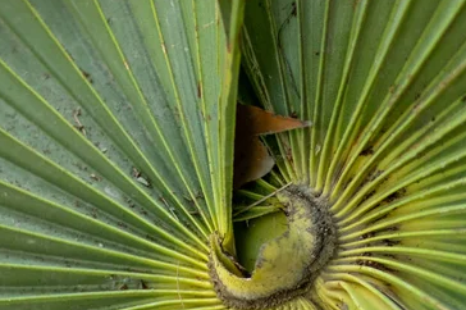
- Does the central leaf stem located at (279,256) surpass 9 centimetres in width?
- No.
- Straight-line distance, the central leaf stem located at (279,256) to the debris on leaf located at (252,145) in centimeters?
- 4.2 centimetres.
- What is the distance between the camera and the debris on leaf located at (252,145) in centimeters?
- 27.6 centimetres.
